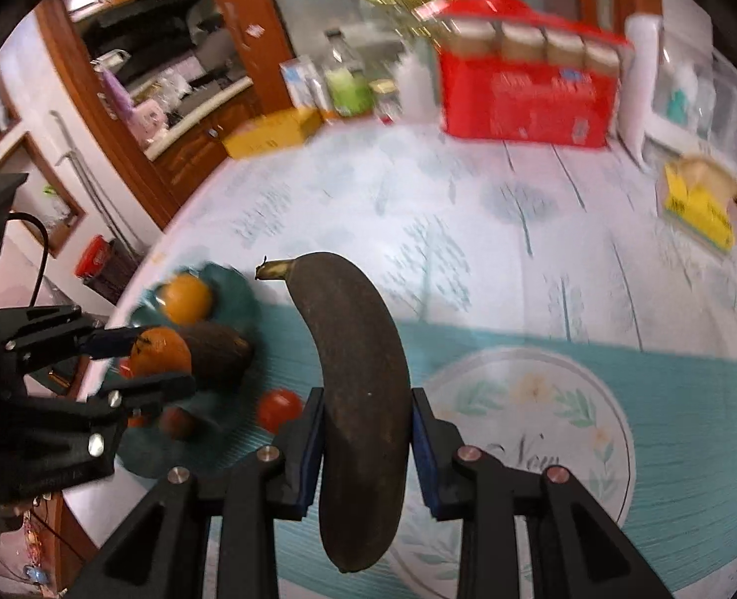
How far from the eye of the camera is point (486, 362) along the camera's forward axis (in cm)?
21.3

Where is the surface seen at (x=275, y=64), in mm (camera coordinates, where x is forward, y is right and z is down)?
(500, -202, -525)

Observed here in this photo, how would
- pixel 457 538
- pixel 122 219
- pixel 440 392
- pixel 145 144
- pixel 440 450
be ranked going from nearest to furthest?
pixel 440 450 → pixel 457 538 → pixel 440 392 → pixel 145 144 → pixel 122 219

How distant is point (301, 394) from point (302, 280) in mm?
131

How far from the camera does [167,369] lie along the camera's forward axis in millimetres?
136

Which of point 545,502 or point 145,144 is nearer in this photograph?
point 545,502

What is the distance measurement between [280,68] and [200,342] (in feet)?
2.029

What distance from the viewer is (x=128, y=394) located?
0.339ft

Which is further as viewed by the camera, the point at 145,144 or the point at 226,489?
the point at 145,144

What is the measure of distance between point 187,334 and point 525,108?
48.3 centimetres

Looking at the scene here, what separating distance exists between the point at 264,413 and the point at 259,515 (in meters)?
0.159

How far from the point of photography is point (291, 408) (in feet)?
0.670

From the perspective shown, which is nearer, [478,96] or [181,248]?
[478,96]

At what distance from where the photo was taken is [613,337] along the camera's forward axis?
0.641 feet

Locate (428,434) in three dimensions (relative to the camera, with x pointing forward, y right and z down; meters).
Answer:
(0.086, 0.018, 0.041)

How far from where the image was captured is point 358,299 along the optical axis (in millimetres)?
116

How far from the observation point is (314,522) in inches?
6.62

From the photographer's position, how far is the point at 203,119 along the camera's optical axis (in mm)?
1162

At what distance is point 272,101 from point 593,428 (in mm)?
822

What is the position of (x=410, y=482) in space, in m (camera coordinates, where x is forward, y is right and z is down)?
(0.175, 0.029, 0.122)

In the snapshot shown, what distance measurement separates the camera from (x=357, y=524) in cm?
8.0

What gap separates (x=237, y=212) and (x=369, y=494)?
424 mm

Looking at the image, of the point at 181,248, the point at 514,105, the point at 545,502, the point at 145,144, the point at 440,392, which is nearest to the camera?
the point at 545,502
